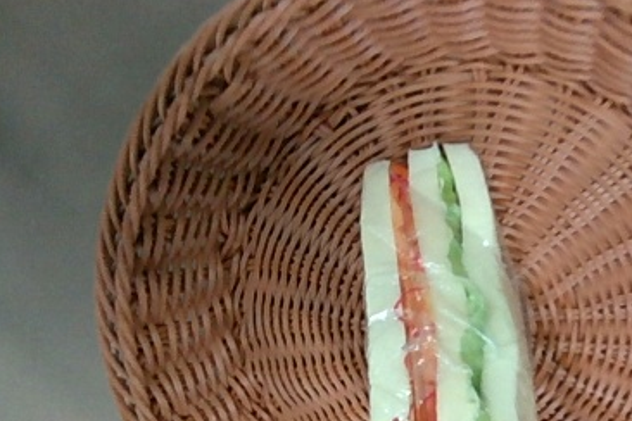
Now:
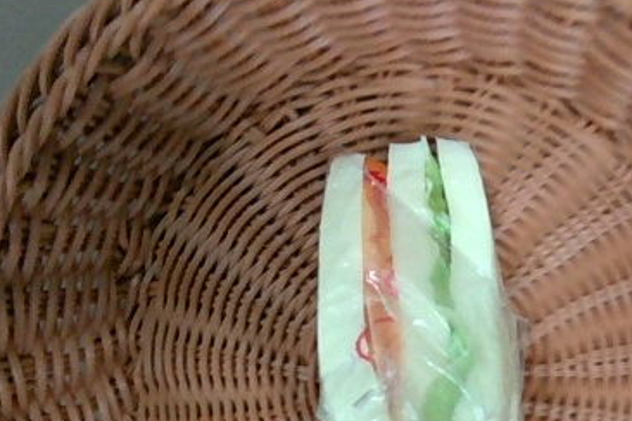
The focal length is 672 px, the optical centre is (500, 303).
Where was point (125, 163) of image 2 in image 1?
[223, 163]
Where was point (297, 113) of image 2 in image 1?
[357, 110]
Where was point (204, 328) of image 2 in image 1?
[294, 295]
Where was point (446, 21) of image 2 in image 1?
[476, 25]
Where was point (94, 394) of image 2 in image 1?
[211, 352]
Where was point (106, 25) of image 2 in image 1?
[205, 56]
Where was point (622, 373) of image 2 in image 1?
out of view
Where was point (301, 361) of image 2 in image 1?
hidden
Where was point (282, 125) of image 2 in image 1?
[345, 121]
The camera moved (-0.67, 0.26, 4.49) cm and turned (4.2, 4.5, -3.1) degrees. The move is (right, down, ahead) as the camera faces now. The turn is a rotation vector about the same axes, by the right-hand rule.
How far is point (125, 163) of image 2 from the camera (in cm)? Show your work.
In image 1: (223, 163)
Lens distortion: small
Corrected for the turn = (223, 163) rotated by (-4.2, -4.5, 3.1) degrees = (170, 193)
Disparity in x = 170 − 125 = 45 px
Pixels from centre = 170 − 500 = -330 px
Depth = (focal length × move right − pixels from centre × move ahead) ÷ disparity = (672 × (-0.67) − (-330) × 4.49) ÷ 45 = (-450.24 − (-1481.7)) ÷ 45 = 1031.46 ÷ 45 = 22.9 cm
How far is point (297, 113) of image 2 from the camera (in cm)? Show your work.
In image 1: (357, 110)
Lens distortion: small
Corrected for the turn = (357, 110) rotated by (-4.2, -4.5, 3.1) degrees = (313, 150)
Disparity in y = 150 − 113 = 37 px
Pixels from centre = 150 − 303 = -153 px
Depth = (focal length × move down − pixels from centre × move ahead) ÷ disparity = (672 × 0.26 − (-153) × 4.49) ÷ 37 = (174.72 − (-686.97)) ÷ 37 = 861.69 ÷ 37 = 23.3 cm
